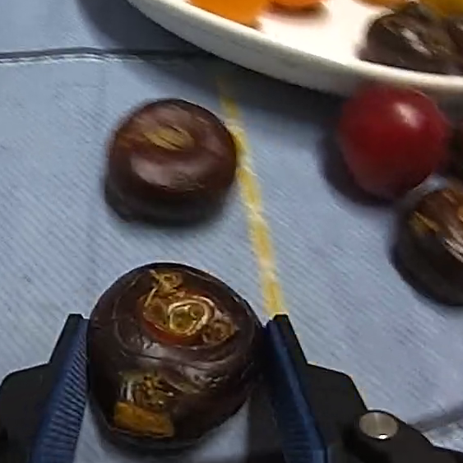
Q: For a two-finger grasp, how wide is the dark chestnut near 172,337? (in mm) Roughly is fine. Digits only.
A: 38
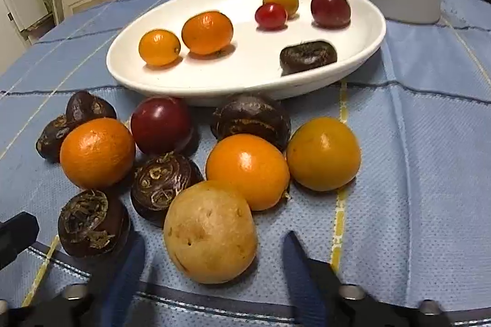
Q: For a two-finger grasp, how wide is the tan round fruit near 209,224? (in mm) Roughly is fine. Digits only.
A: 36
